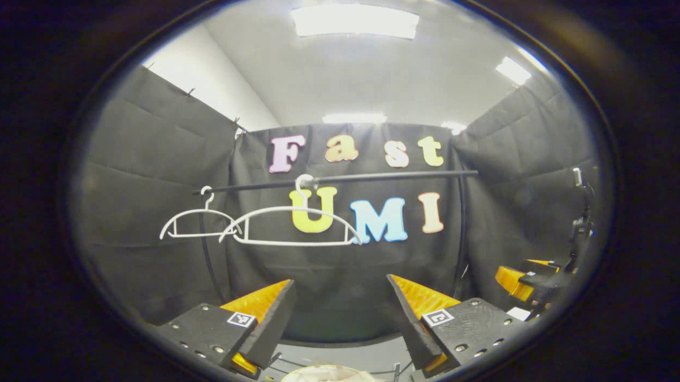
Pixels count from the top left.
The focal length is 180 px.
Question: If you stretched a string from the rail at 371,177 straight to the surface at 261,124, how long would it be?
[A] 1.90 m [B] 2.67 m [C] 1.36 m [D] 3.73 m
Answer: [B]

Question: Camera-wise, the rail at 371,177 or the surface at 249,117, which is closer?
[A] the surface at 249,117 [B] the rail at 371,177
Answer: [B]

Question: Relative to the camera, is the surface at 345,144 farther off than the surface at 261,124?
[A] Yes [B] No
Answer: [B]

